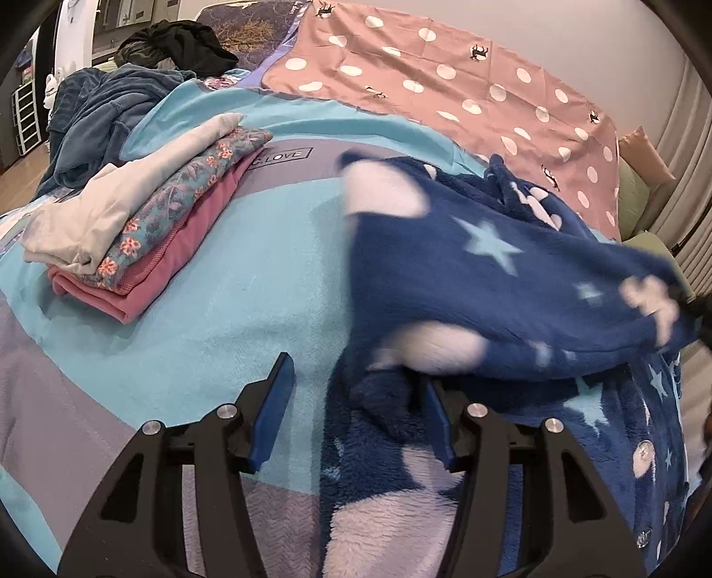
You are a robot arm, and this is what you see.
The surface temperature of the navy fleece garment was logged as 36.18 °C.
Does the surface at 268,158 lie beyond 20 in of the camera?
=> no
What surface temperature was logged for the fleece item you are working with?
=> The logged surface temperature was 36.18 °C.
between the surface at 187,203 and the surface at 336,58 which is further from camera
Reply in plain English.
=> The surface at 336,58 sits farther back.
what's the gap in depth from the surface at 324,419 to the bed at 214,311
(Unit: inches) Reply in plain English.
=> 1.8 in.
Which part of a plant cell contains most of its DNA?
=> The nucleus
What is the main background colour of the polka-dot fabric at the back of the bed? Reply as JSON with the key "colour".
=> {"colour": "pink"}
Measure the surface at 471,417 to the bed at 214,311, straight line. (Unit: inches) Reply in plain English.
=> They're about 5.7 in apart.
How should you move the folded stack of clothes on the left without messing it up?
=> Support it from underneath, keeping it level
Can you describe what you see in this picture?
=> A gripper's two dark jaws are over a bed where a fuzzy navy garment with stars is being folded, next to a neat stack of folded clothes and some rumpled clothing.
